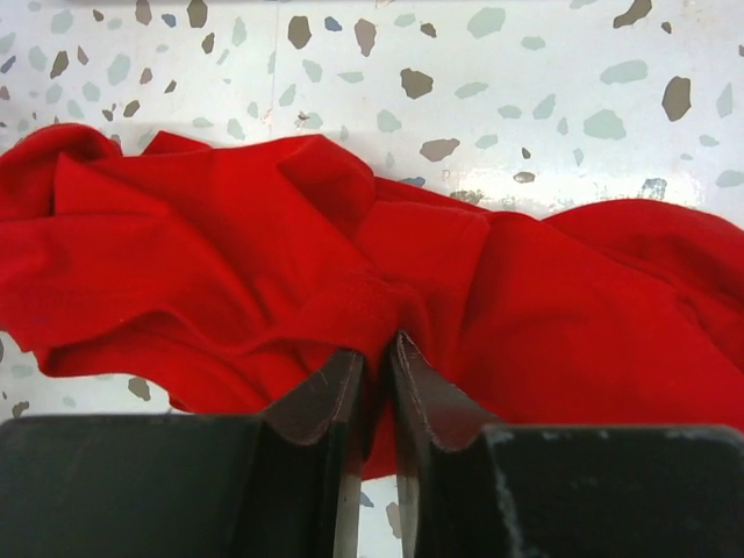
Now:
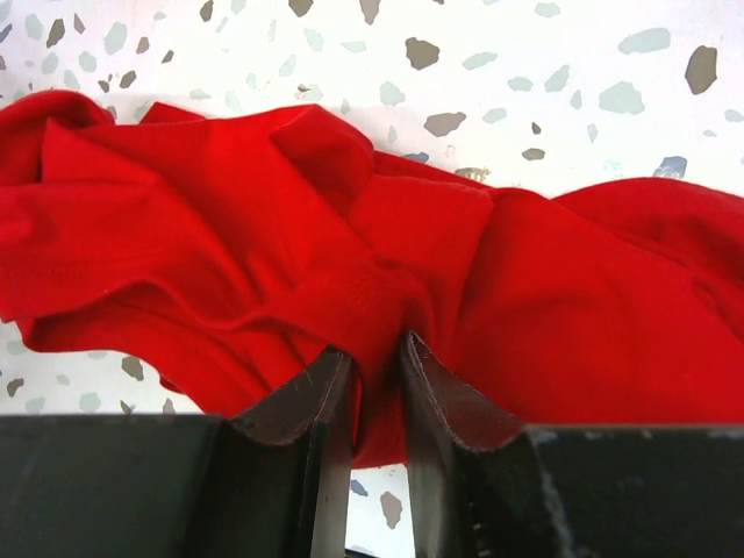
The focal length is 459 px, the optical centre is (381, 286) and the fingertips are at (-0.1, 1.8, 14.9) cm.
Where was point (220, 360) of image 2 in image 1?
[231, 381]
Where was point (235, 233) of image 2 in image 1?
[244, 259]
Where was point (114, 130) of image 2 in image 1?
[124, 162]
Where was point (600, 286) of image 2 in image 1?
[590, 303]
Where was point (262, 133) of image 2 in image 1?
[268, 162]
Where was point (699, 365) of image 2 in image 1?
[684, 376]
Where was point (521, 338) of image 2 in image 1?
[518, 354]
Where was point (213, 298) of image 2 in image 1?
[225, 323]
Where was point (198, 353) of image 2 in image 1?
[209, 375]
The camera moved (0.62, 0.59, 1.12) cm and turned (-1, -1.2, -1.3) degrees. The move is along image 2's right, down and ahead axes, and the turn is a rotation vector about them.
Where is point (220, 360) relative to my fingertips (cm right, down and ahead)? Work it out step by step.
Same point in image 1: (231, 381)
Lens distortion: small
With the camera's turn undone = (231, 381) rotated by (1, 1.2, 1.3) degrees = (240, 369)
Parallax in x = 240 - 220 = 20 px
Pixels from centre = 240 - 381 = -141 px
Depth = (focal length · move right - pixels from centre · move ahead) / parallax = (459 · 0.62 - (-141) · 1.12) / 20 = (284.58 - (-157.92)) / 20 = 442.5 / 20 = 22.1 cm
Right of the camera = (x - centre x) · depth / focal length = (220 - 381) · 22.1 / 459 = -7.8 cm
Down from the camera = (y - centre y) · depth / focal length = (360 - 286) · 22.1 / 459 = 3.6 cm
Offset = (right, down, depth) - fingertips = (-7.8, 3.6, 22.1) - (-0.1, 1.8, 14.9) = (-7.7, 1.8, 7.2) cm
Between the fingers? no
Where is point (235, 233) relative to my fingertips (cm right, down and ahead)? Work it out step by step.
Same point in image 1: (244, 259)
Lens distortion: small
With the camera's turn undone = (244, 259) rotated by (1, 1.2, 1.3) degrees = (255, 248)
Parallax in x = 255 - 235 = 20 px
Pixels from centre = 255 - 381 = -126 px
Depth = (focal length · move right - pixels from centre · move ahead) / parallax = (459 · 0.62 - (-126) · 1.12) / 20 = (284.58 - (-141.12)) / 20 = 425.7 / 20 = 21.3 cm
Right of the camera = (x - centre x) · depth / focal length = (235 - 381) · 21.3 / 459 = -6.8 cm
Down from the camera = (y - centre y) · depth / focal length = (233 - 286) · 21.3 / 459 = -2.5 cm
Offset = (right, down, depth) - fingertips = (-6.8, -2.5, 21.3) - (-0.1, 1.8, 14.9) = (-6.7, -4.3, 6.4) cm
Between the fingers? no
